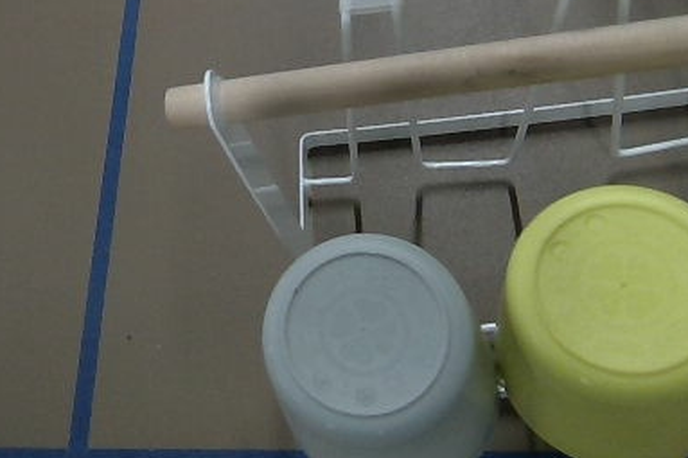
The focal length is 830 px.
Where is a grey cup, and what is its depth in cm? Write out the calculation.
Pixel: (379, 365)
Endpoints: (280, 407), (477, 328)
Apparent size = √((477 - 280)² + (407 - 328)²) = 212 px
Actual size ≈ 5.6 cm
Distance = focal length · actual size / apparent size = 830 · 5.6 / 212 = 21.9 cm
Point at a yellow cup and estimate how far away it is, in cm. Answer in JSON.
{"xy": [626, 329], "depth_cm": 20.3}
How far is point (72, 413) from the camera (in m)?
0.400
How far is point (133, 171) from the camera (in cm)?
45.1
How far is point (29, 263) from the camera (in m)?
0.443
